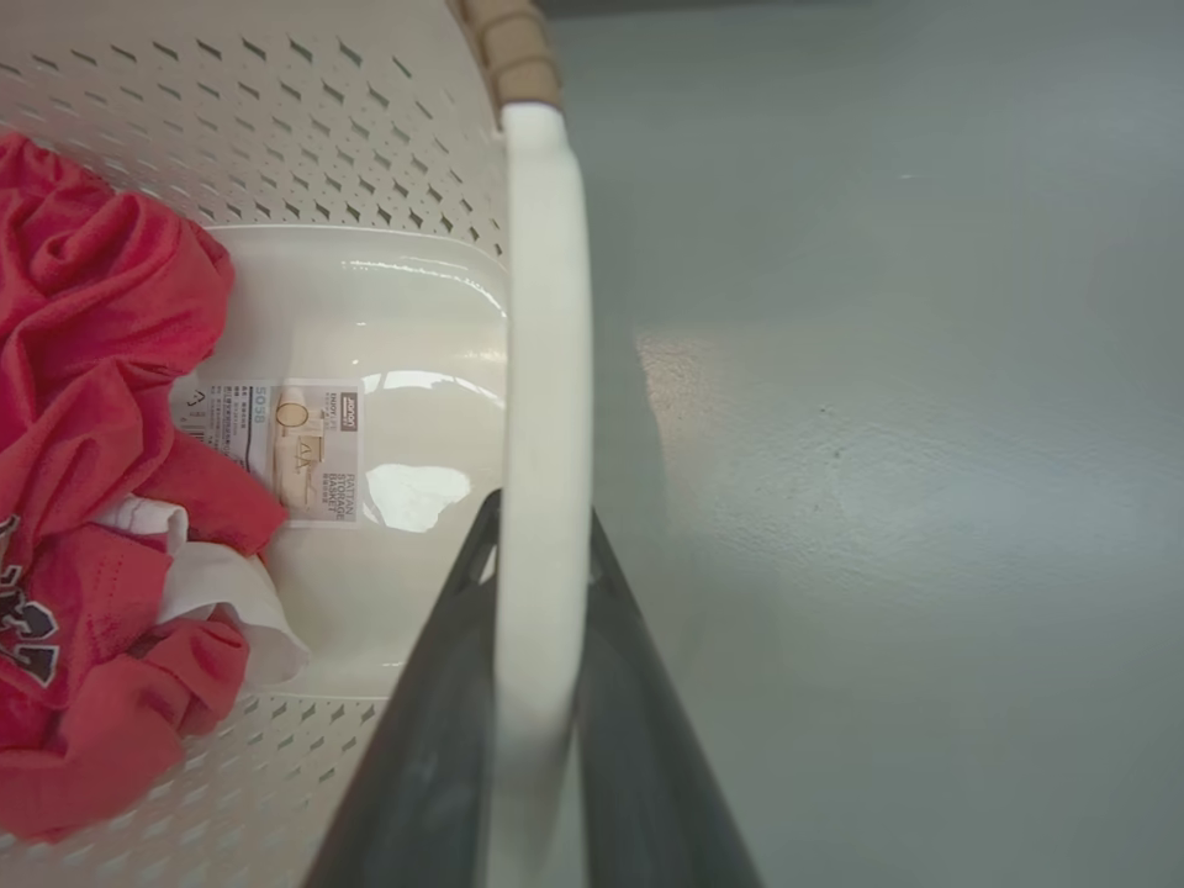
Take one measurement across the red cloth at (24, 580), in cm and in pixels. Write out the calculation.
True span ≈ 20.7 cm
Edges: (23, 835), (26, 139)
Span in pixels = √((26 - 23)² + (835 - 139)²) = 696 px
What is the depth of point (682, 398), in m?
0.23
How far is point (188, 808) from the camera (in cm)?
19.4
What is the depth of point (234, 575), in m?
0.21
